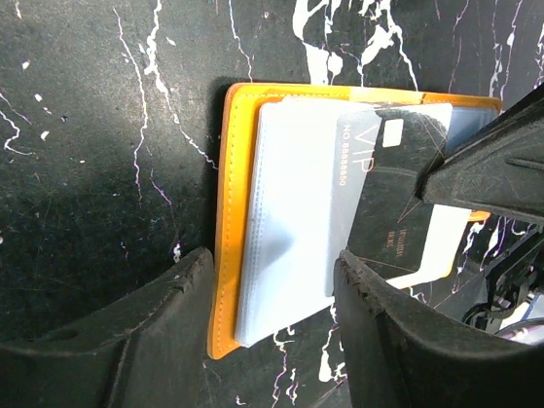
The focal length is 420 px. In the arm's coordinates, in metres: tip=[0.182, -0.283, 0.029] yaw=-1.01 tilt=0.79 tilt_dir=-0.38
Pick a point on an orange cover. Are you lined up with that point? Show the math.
Orange cover: pixel (249, 94)
Going straight down, the gripper lands at: (260, 248)
Error right in the image ≈ -0.002 m
Error up in the image ≈ 0.055 m
Image right, in the arm's axes = (cos(yaw), sin(yaw)) = (cos(-1.01), sin(-1.01)) = (0.532, -0.847)
Image up, in the arm's axes = (-sin(yaw), cos(yaw)) = (0.847, 0.532)
Move = error right · image right + error up · image up = -0.002 · (0.532, -0.847) + 0.055 · (0.847, 0.532) = (0.046, 0.031) m
Target = tip + move = (0.182, -0.283) + (0.046, 0.031) = (0.228, -0.252) m
Distance to move = √(0.046² + 0.031²) = 0.055 m
Lined up (within 0.02 m)? 0.055 ≥ 0.02, so no
